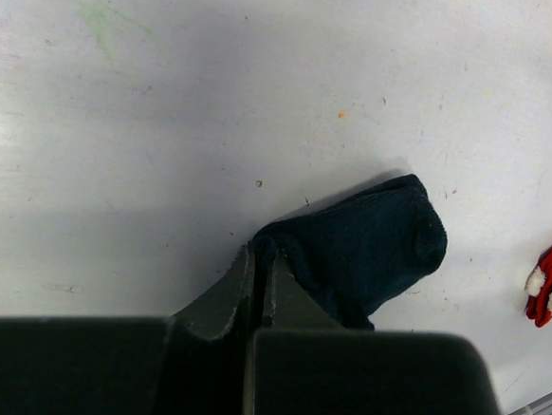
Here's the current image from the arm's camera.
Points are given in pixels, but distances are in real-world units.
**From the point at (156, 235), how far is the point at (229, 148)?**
4.1cm

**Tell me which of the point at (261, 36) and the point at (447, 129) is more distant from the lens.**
the point at (447, 129)

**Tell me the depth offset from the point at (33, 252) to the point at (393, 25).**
2.7cm

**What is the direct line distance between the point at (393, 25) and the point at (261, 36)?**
5.7cm

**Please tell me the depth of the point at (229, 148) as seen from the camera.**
13.3cm

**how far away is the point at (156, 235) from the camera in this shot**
13.4cm

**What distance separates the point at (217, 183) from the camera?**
13.7cm

